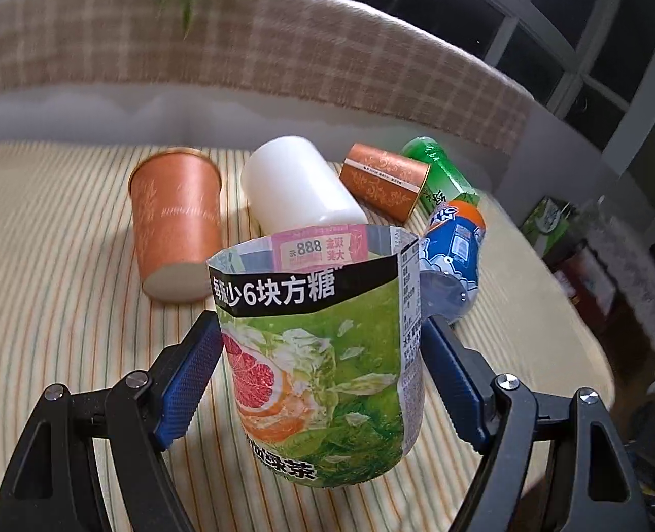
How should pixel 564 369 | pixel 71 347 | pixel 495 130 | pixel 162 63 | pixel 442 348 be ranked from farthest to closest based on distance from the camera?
pixel 495 130 → pixel 564 369 → pixel 162 63 → pixel 71 347 → pixel 442 348

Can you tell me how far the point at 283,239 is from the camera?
118mm

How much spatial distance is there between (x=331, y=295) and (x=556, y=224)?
83.1cm

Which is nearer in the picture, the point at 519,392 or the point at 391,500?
the point at 519,392

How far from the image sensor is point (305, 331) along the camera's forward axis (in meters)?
0.078

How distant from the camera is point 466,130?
43.9cm

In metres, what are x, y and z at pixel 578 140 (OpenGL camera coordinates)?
(0.625, 0.289, -0.537)

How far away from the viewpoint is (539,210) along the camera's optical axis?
69.3 cm

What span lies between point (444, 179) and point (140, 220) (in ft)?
1.039

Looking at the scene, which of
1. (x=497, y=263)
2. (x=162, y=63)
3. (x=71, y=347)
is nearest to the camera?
(x=71, y=347)

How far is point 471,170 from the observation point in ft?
1.719

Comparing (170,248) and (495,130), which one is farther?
(495,130)

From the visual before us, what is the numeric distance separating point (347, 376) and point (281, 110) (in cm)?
34.6

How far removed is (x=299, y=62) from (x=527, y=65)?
5.157 ft

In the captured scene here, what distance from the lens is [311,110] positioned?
0.354 meters

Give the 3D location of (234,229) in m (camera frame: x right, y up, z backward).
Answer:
(-0.077, 0.030, -0.250)

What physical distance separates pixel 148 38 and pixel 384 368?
0.354 meters

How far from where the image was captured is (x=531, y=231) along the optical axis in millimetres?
723

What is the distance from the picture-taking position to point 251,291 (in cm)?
7.8

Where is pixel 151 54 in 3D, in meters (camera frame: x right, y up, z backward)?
(-0.187, 0.219, -0.234)

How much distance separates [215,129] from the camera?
13.23 inches

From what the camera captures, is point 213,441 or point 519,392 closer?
point 519,392

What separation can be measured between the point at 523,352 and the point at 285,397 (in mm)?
290
